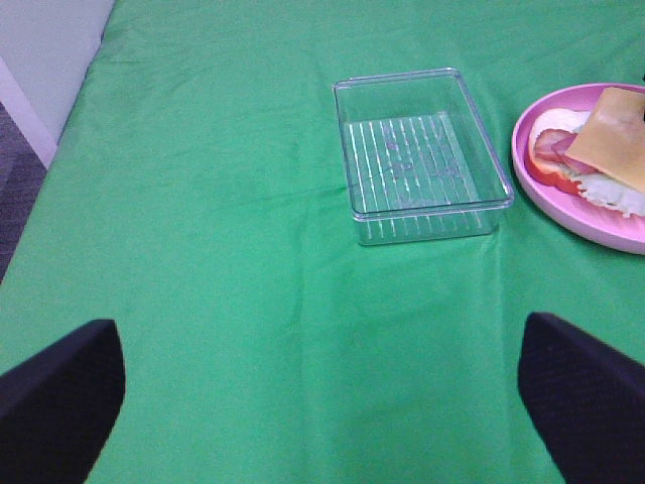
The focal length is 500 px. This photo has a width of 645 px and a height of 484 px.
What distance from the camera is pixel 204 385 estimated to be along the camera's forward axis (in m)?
0.371

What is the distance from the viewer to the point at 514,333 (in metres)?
0.381

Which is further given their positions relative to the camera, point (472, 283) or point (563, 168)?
point (563, 168)

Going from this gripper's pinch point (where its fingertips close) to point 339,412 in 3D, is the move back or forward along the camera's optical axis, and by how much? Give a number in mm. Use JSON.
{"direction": "forward", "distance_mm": 232}

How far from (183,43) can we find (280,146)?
253mm

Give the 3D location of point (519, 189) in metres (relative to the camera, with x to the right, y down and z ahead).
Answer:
(0.187, -0.029, 0.470)

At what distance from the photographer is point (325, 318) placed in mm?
400

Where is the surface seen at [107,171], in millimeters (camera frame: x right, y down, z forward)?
(-223, -50, 523)

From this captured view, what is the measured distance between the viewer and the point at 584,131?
0.451 meters

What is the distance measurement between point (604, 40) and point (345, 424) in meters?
0.556

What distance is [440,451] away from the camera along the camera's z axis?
1.093 ft

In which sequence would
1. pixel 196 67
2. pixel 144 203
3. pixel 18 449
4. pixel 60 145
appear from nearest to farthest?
pixel 18 449, pixel 144 203, pixel 60 145, pixel 196 67

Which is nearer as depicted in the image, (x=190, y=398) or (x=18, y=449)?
(x=18, y=449)

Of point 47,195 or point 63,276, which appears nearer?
point 63,276

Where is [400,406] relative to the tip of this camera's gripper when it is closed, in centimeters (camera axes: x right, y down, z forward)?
(5.7, 10.0, 23.2)

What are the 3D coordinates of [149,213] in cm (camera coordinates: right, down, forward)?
(-16.5, -0.6, 48.3)

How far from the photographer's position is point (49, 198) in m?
0.504

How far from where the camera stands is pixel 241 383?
0.371m

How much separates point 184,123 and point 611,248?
44.3 cm

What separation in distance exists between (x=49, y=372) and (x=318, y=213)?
0.383m

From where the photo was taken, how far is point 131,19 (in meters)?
0.719

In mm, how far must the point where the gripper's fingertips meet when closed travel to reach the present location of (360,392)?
259

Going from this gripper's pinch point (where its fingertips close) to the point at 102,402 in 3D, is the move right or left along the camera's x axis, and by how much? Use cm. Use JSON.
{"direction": "left", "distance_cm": 4.7}

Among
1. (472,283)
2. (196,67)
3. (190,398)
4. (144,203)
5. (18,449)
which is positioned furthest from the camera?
(196,67)

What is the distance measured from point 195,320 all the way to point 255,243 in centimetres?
8.7

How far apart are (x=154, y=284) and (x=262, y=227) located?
0.107 metres

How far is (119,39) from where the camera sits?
2.246ft
